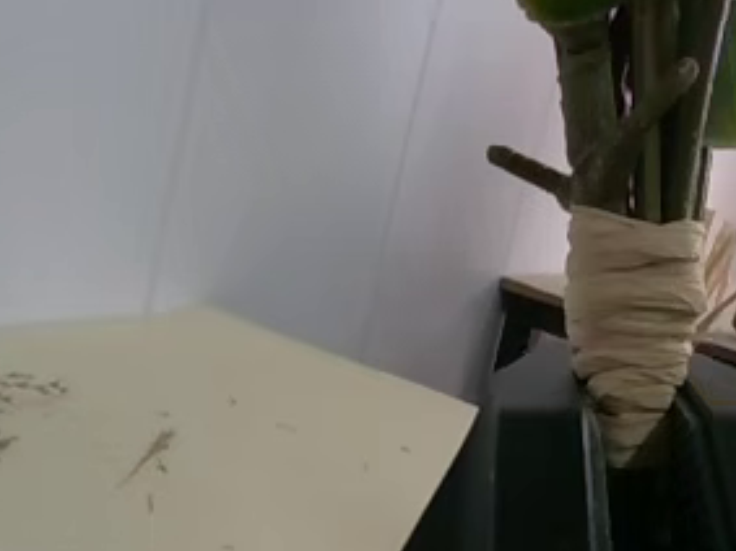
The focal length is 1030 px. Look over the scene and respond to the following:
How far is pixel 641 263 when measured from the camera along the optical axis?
7.9 cm

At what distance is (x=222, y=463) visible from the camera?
0.559 meters

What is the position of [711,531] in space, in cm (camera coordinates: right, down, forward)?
(2.2, 1.7, 6.4)

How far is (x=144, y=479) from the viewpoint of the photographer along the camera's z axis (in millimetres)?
519

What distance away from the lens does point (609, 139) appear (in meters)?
0.081

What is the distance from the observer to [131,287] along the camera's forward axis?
2.668ft

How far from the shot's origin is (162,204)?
81.2 centimetres

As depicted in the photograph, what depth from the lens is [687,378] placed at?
0.262ft

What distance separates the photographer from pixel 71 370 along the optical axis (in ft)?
2.123

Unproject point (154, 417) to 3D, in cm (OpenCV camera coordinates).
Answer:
(-11.7, 8.0, 60.0)

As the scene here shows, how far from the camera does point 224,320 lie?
0.863 meters

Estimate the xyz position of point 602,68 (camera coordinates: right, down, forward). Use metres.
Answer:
(0.019, -0.017, 0.081)
